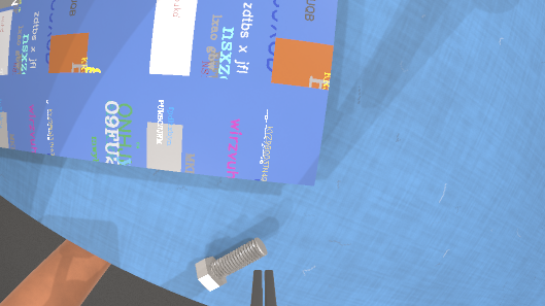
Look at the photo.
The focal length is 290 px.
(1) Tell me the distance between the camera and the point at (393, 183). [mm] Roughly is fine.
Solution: 135 mm.
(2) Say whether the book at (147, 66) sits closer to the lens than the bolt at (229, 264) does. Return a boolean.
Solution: True
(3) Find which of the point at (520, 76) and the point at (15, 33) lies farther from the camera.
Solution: The point at (520, 76).
